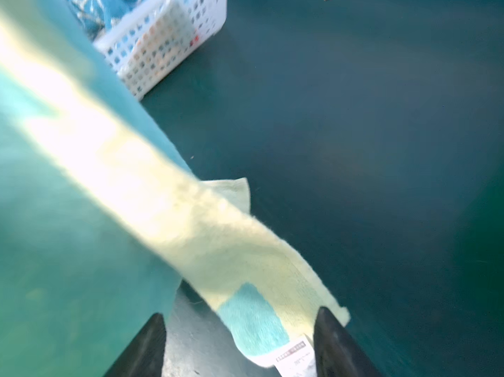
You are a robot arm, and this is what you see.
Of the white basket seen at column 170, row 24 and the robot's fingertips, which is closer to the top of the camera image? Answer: the white basket seen at column 170, row 24
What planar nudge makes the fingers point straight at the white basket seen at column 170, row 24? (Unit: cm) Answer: left by 6.6 cm / up by 12.6 cm
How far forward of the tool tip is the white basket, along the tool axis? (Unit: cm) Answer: approximately 27.3 cm
